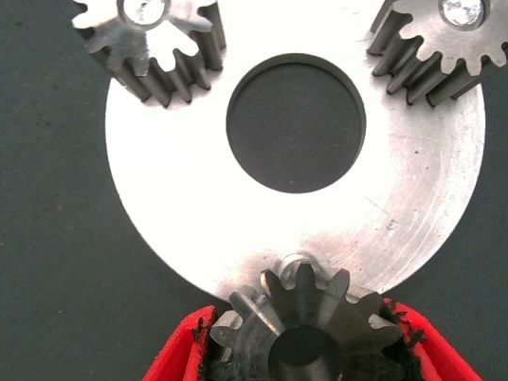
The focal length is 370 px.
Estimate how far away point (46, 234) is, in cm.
13.8
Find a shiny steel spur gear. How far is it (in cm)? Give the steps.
Pixel: (159, 45)
Edges: (89, 52), (221, 52)
Size in pixels = 221 - 89 = 132 px
Physical size: about 4.0 cm
Depth = focal length * physical size / size in pixels = 370 * 4.0 / 132 = 11.2 cm
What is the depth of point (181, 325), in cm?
8.6
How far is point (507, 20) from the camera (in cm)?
10.7
